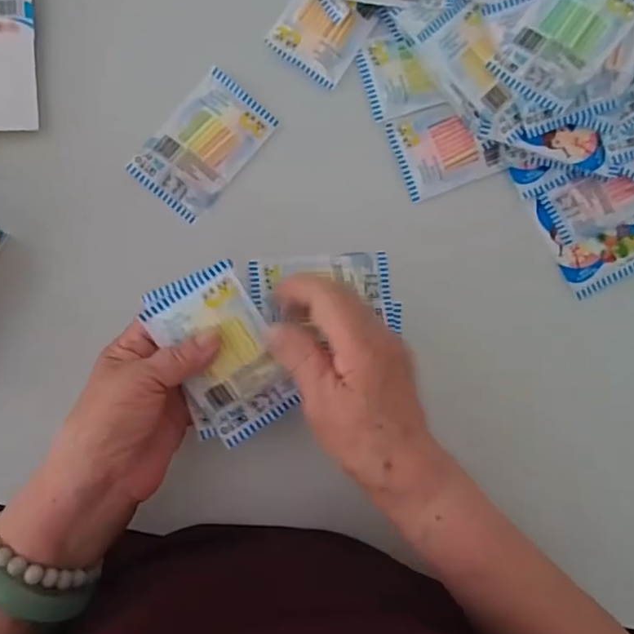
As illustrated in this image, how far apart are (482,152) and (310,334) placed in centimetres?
22.0

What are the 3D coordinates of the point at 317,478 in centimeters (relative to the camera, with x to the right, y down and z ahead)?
(-0.1, 11.6, 40.2)

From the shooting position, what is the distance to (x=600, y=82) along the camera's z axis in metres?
0.40

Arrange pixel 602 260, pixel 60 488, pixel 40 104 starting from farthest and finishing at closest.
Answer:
pixel 602 260
pixel 40 104
pixel 60 488

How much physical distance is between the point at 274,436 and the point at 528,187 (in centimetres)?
26.9

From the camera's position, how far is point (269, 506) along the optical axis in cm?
39.8

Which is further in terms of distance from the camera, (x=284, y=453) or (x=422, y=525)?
(x=284, y=453)

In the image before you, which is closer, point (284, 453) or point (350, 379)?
point (350, 379)

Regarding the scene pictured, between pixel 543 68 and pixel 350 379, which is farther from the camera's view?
pixel 543 68

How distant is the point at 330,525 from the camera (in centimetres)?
39.6

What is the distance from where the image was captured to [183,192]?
1.313 ft

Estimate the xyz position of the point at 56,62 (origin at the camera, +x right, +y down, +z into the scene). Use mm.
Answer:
(-195, -190, 390)

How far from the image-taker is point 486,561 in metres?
0.31

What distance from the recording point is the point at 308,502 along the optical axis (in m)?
0.40

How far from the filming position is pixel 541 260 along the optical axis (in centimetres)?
44.2

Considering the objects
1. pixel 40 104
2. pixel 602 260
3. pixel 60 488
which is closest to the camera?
pixel 60 488

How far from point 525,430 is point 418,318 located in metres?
0.12

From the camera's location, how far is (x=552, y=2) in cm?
40.2

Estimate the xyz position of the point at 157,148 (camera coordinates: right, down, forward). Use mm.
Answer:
(-119, -126, 397)

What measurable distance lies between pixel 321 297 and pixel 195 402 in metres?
0.11

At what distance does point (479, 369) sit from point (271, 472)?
191 millimetres

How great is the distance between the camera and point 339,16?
41.3 centimetres

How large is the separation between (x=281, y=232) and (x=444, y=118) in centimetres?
15.6
